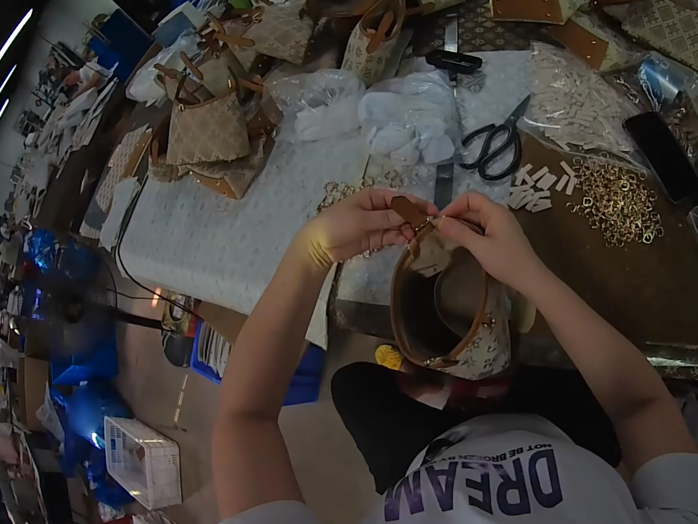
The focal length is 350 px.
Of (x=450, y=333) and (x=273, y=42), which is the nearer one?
(x=450, y=333)

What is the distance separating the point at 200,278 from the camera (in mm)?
716

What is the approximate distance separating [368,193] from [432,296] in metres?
0.149

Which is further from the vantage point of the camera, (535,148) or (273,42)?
(273,42)

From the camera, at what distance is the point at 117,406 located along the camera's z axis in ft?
6.230

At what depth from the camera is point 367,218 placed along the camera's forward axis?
366 millimetres

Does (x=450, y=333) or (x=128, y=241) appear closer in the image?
(x=450, y=333)

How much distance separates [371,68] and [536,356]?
23.47 inches

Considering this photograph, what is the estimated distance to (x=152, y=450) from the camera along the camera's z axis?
1.436 meters

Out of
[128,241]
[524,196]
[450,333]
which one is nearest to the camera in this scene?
[450,333]

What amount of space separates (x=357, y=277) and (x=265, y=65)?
59.2 cm

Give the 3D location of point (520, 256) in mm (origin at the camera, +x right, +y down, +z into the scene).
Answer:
(168, -5, 311)

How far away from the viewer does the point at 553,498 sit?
198mm

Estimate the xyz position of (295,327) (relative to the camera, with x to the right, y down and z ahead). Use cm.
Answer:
(-5.9, 7.0, 36.5)

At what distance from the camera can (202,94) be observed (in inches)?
28.96

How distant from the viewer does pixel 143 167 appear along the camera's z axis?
1075 mm

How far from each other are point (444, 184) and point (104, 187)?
1448mm

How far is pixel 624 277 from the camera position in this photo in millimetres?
358

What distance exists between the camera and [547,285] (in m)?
0.306

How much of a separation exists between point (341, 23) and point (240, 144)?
14.67 inches

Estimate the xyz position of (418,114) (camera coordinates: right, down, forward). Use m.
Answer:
(0.106, -0.235, 0.506)

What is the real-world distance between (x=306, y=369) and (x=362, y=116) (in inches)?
42.13

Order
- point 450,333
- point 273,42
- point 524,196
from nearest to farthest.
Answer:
1. point 450,333
2. point 524,196
3. point 273,42
